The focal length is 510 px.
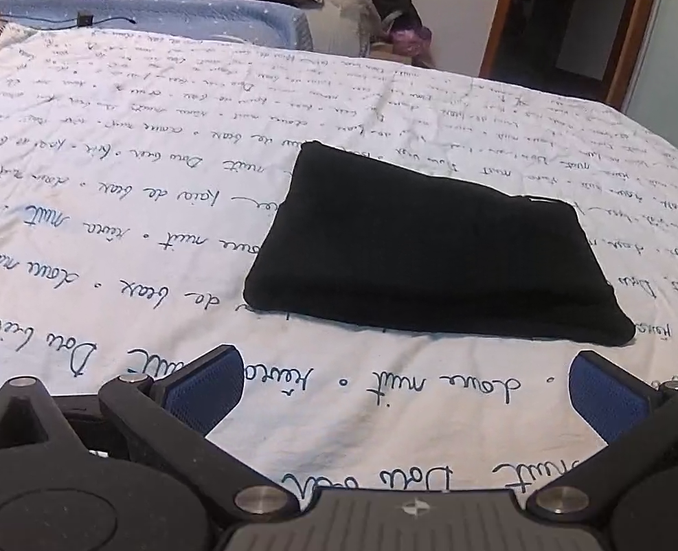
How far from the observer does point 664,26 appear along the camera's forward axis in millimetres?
1295

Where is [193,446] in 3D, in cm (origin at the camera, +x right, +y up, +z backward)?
(-2.4, -2.8, -7.9)

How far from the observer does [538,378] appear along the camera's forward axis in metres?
0.29

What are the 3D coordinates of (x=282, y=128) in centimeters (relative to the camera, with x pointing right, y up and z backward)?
(-6.7, 16.7, -57.1)

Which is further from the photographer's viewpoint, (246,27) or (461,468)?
(246,27)

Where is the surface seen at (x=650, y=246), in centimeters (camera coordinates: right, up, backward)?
(31.6, 2.5, -45.4)

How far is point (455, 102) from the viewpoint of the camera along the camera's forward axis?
0.76 meters

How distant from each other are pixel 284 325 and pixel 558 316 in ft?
0.61

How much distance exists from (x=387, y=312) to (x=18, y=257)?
10.71 inches

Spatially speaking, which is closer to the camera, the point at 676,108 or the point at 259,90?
the point at 259,90

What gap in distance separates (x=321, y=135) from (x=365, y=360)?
345 mm

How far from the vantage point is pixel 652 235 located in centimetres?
47.3

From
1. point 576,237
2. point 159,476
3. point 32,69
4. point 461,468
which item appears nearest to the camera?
point 159,476

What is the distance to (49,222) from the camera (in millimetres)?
368

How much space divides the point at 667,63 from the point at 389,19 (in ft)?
4.64

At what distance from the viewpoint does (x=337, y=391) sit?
27.0cm

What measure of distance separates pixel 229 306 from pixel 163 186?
17.7cm

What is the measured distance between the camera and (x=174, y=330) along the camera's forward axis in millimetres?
295

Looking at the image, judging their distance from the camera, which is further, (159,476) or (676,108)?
(676,108)

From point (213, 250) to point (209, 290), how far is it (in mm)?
47

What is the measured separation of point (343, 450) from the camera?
0.24 m

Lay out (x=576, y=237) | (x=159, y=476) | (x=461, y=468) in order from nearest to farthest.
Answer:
(x=159, y=476) → (x=461, y=468) → (x=576, y=237)

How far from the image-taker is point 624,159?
0.66 m
